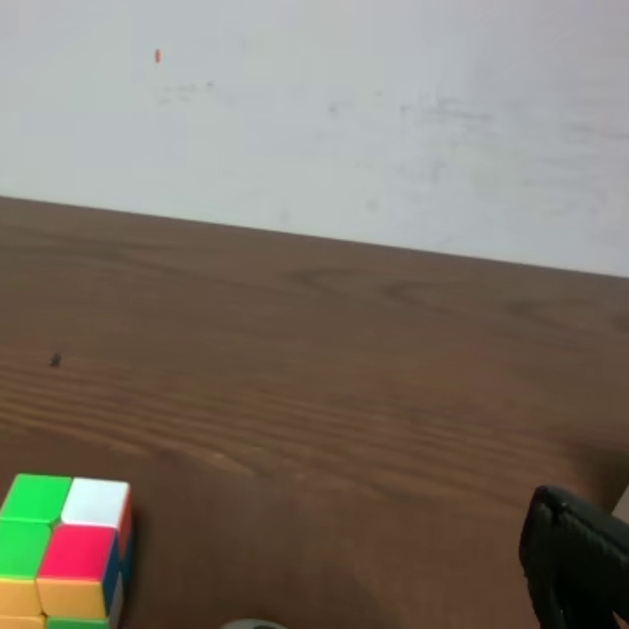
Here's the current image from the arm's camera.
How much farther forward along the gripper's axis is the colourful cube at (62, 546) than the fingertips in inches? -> 3.4 inches.
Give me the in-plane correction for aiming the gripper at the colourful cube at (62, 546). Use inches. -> Left by 2.8 inches, down by 4.1 inches.
